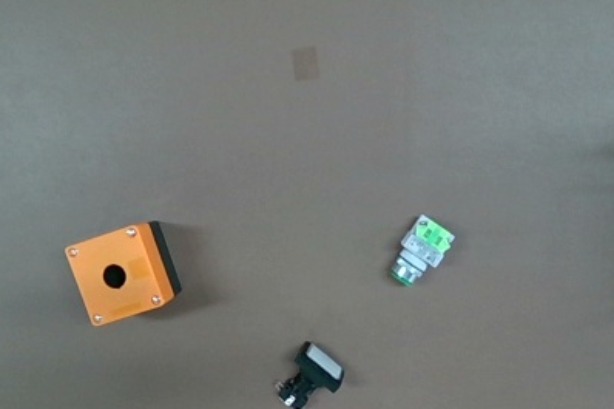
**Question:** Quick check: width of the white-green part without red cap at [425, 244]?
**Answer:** around 40 millimetres

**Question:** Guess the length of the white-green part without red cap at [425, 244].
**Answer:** around 64 millimetres

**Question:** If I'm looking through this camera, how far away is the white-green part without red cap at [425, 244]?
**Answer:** around 560 millimetres

